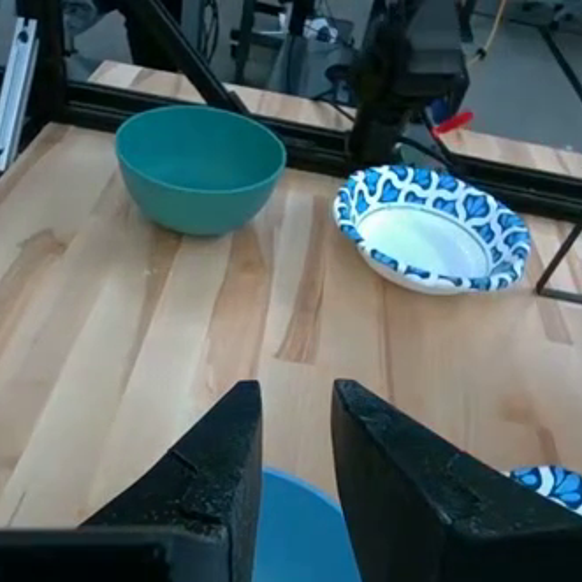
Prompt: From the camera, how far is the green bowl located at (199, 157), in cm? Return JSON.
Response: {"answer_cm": 57.7}

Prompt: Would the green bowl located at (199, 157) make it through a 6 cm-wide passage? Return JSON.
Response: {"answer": false}

